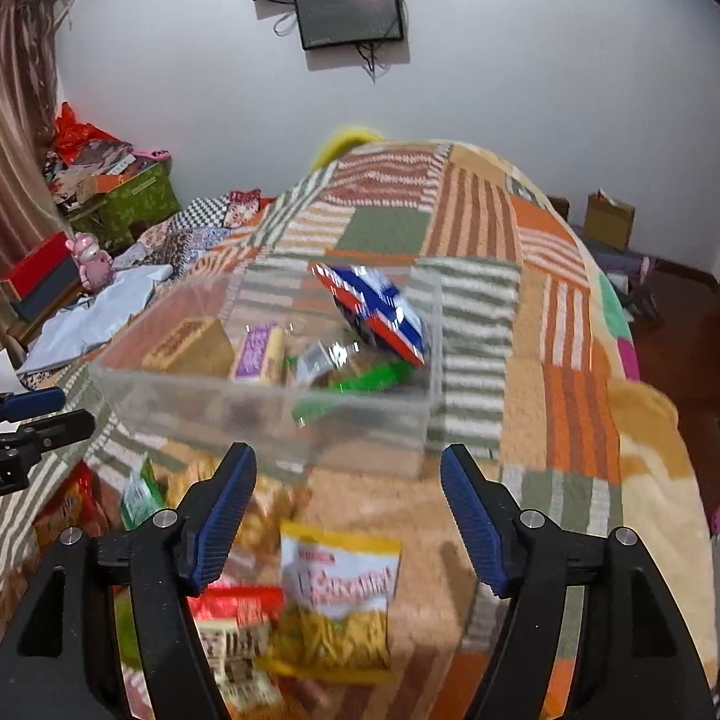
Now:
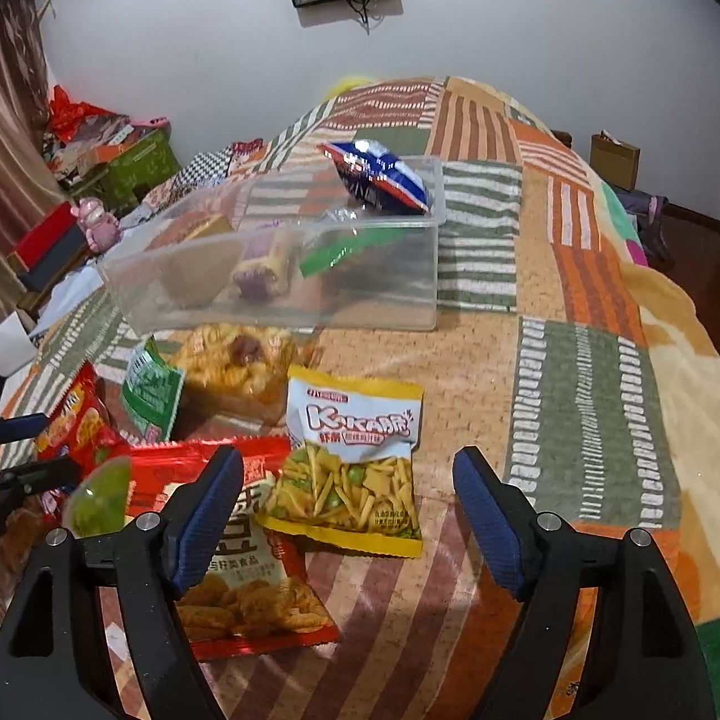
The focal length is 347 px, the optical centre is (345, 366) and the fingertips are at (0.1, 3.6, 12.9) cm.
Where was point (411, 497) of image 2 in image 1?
[385, 642]
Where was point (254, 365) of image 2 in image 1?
[250, 520]
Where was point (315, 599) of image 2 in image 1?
[305, 712]
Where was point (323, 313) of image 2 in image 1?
[312, 448]
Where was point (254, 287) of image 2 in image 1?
[245, 411]
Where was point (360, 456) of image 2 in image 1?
[343, 612]
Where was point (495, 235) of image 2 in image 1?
[488, 350]
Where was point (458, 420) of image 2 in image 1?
[431, 572]
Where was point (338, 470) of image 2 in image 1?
[324, 625]
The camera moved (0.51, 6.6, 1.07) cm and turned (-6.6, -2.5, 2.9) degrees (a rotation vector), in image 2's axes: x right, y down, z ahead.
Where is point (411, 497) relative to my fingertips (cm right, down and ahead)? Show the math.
In image 1: (385, 642)
Lens distortion: too large to triangulate
Depth by eye ≈ 13.3 cm
Right of the camera ≈ 2.7 cm
Down from the camera ≈ 5.3 cm
From the fingertips = (right, down, depth) − fingertips = (2.7, 5.3, 13.3) − (0.1, 3.6, 12.9) = (2.6, 1.7, 0.4) cm
Between the fingers? maybe
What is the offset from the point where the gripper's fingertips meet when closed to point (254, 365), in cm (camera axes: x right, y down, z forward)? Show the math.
In image 1: (250, 520)
Lens distortion: too large to triangulate
Depth by eye ≈ 17.0 cm
Right of the camera ≈ -4.6 cm
Down from the camera ≈ -0.1 cm
From the fingertips = (right, down, depth) − fingertips = (-4.6, -0.1, 17.0) − (0.1, 3.6, 12.9) = (-4.7, -3.7, 4.1) cm
Between the fingers? no
